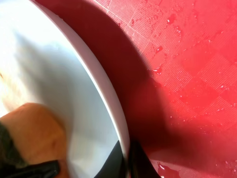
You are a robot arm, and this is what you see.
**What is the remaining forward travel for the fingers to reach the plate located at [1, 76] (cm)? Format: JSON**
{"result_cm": 6.1}

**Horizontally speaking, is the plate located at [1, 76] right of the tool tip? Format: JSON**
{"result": false}

